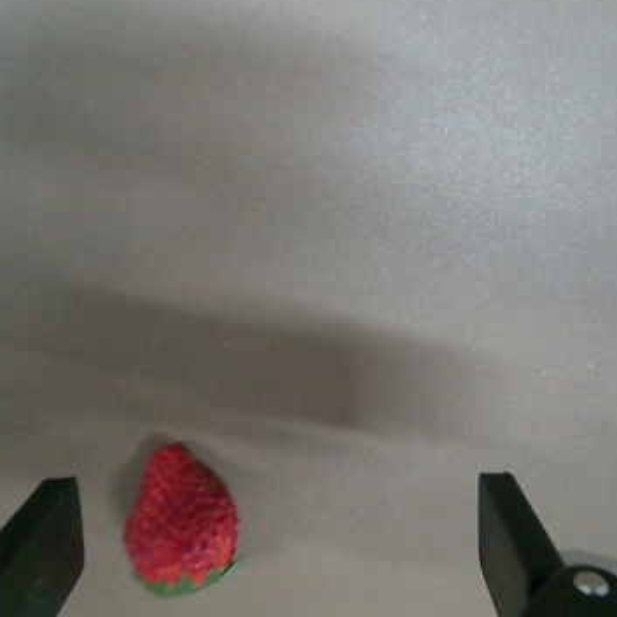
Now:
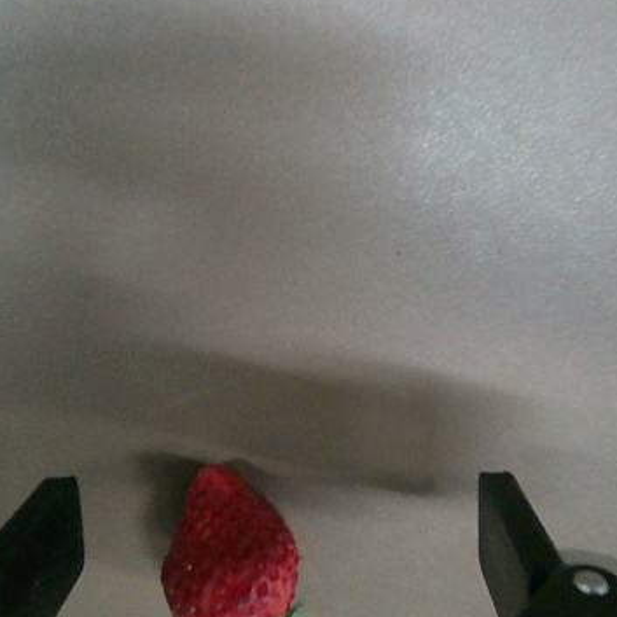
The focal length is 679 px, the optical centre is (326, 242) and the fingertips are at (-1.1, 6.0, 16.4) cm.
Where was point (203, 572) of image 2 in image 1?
[156, 530]
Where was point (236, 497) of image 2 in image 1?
[185, 470]
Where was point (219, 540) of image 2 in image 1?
[169, 505]
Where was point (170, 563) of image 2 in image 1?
[131, 522]
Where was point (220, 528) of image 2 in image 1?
[171, 495]
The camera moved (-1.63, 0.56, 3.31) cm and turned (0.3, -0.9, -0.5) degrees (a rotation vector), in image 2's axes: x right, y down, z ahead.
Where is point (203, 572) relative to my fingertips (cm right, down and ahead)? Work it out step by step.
Match in image 1: (156, 530)
Lens distortion: small
Corrected for the turn = (156, 530) rotated by (-0.3, 0.9, 0.5) degrees = (164, 532)
Shift in y = 532 - 572 = -40 px
Pixels from centre = 532 - 242 = 290 px
Depth = (focal length · move down - pixels from centre · move ahead) / shift = (679 · 0.56 - 290 · 3.31) / (-40) = (380.24 - 959.9) / (-40) = -579.66 / (-40) = 14.5 cm
Right of the camera = (x - centre x) · depth / focal length = (203 - 326) · 14.5 / 679 = -2.6 cm
Down from the camera = (y - centre y) · depth / focal length = (572 - 242) · 14.5 / 679 = 7.0 cm
From the fingertips = (right, down, depth) - fingertips = (-2.6, 7.0, 14.5) - (-1.1, 6.0, 16.4) = (-1.5, 1.0, -1.9) cm
Between the fingers? yes
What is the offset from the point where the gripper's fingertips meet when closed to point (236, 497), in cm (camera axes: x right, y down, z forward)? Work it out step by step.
Match in image 1: (185, 470)
Lens distortion: small
Corrected for the turn = (185, 470) rotated by (-0.3, 0.9, 0.5) degrees = (194, 472)
Shift in x = 194 - 236 = -42 px
Pixels from centre = 194 - 326 = -132 px
Depth = (focal length · move right - pixels from centre · move ahead) / shift = (679 · (-1.63) - (-132) · 3.31) / (-42) = (-1106.77 - (-436.92)) / (-42) = -669.85 / (-42) = 15.9 cm
Right of the camera = (x - centre x) · depth / focal length = (236 - 326) · 15.9 / 679 = -2.1 cm
Down from the camera = (y - centre y) · depth / focal length = (497 - 242) · 15.9 / 679 = 6.0 cm
From the fingertips = (right, down, depth) - fingertips = (-2.1, 6.0, 15.9) - (-1.1, 6.0, 16.4) = (-1.0, 0.0, -0.5) cm
Between the fingers? yes
